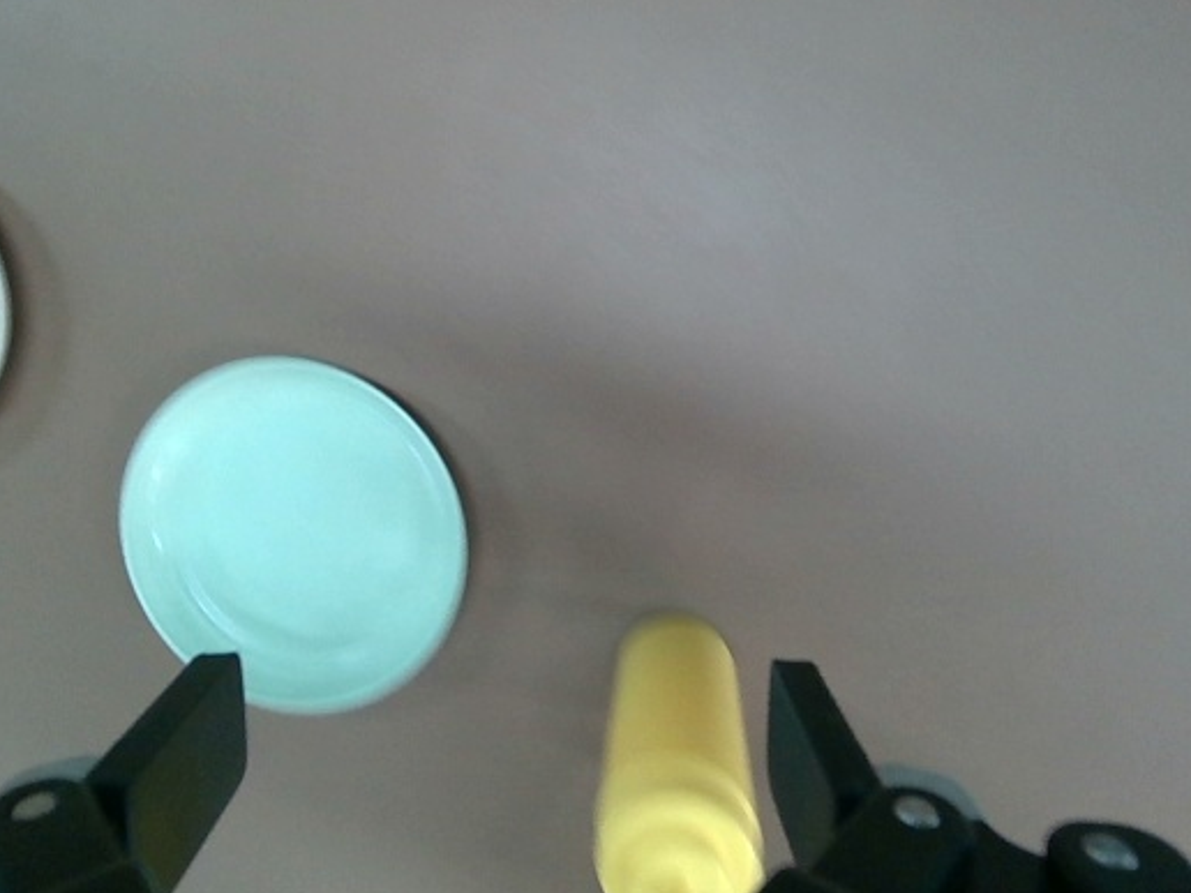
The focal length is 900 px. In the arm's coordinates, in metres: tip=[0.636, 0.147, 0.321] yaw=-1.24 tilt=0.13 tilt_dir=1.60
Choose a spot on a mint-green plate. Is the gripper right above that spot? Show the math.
Mint-green plate: pixel (294, 520)
Where the gripper would land: (624, 420)
Gap right in the image ≈ -0.189 m
Gap up in the image ≈ -0.058 m
Image right, in the arm's axes = (cos(yaw), sin(yaw)) = (cos(-1.24), sin(-1.24)) = (0.325, -0.946)
Image up, in the arm's axes = (-sin(yaw), cos(yaw)) = (0.946, 0.325)
Move = gap right × image right + gap up × image up = -0.189 × (0.325, -0.946) + (-0.058) × (0.946, 0.325) = (-0.116, 0.160) m
Target = tip + move = (0.636, 0.147) + (-0.116, 0.160) = (0.520, 0.307) m
Distance to move = √((-0.116)² + 0.160²) = 0.198 m
Lined up (within 0.02 m)? 0.198 ≥ 0.02, so no
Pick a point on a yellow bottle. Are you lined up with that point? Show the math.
Yellow bottle: pixel (677, 843)
Where the gripper would land: (624, 420)
Gap right in the image ≈ 0.028 m
Gap up in the image ≈ -0.130 m
Image right, in the arm's axes = (cos(yaw), sin(yaw)) = (cos(-1.24), sin(-1.24)) = (0.325, -0.946)
Image up, in the arm's axes = (-sin(yaw), cos(yaw)) = (0.946, 0.325)
Move = gap right × image right + gap up × image up = 0.028 × (0.325, -0.946) + (-0.130) × (0.946, 0.325) = (-0.114, -0.069) m
Target = tip + move = (0.636, 0.147) + (-0.114, -0.069) = (0.522, 0.078) m
Distance to move = √((-0.114)² + (-0.069)²) = 0.133 m
Lined up (within 0.02 m)? 0.133 ≥ 0.02, so no
